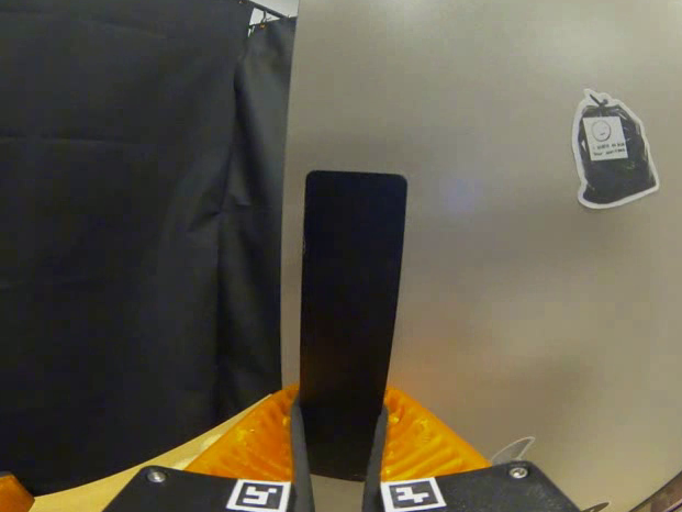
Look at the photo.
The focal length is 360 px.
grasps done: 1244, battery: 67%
1. What's the camera depth reading for the handle seen at 350,266?
Approximately 12.0 cm.
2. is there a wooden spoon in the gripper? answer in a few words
no, there isn't
3. By what amount is the point at 461,416 deeper than the point at 496,45?
Approximately 2.7 cm.
4. Work out how far the spot seen at 510,101 is from the camera's viewpoint.
Approximately 13.9 cm.
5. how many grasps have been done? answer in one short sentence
1244 grasps have been done.
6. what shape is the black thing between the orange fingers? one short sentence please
it's a tall, narrow rectangle with rounded corners.
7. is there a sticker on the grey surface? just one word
yes
